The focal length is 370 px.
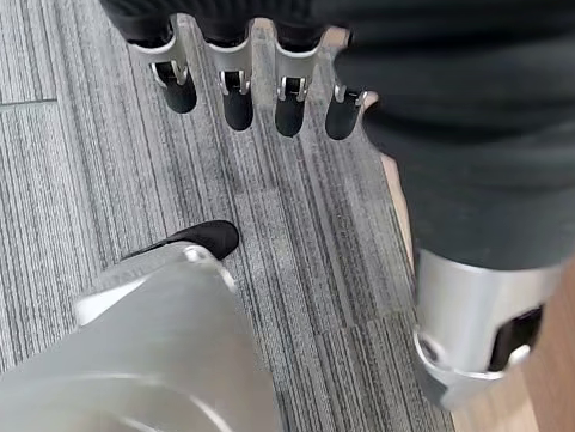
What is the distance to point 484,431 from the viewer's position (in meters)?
0.580

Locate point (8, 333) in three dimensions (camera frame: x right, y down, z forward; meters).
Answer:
(-0.359, 0.151, 0.461)

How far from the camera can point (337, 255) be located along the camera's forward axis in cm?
62.5

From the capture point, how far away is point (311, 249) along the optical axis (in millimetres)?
612

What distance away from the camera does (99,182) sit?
20.71 inches

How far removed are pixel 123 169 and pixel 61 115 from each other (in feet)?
0.377

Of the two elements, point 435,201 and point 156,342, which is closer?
point 435,201

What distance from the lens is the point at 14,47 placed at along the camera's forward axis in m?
0.520

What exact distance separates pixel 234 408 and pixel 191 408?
0.99 inches

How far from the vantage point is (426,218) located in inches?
2.79

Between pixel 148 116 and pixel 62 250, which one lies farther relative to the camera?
pixel 148 116

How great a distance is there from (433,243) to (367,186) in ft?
1.984

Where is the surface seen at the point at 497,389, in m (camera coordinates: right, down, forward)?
(0.322, 0.267, 0.597)

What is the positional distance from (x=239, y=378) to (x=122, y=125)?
0.503 metres

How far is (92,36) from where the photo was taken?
556mm

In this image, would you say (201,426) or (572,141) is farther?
(201,426)

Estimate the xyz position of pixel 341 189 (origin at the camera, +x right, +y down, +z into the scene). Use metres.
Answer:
(0.092, -0.045, 0.648)

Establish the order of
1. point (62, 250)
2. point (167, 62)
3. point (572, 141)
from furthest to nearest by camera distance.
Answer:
1. point (62, 250)
2. point (167, 62)
3. point (572, 141)

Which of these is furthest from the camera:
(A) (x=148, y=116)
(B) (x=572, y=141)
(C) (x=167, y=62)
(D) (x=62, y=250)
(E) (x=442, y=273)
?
(A) (x=148, y=116)

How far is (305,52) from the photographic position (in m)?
0.135

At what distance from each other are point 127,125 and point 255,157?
201mm

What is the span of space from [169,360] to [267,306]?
456 millimetres

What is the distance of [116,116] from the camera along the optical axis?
1.798ft
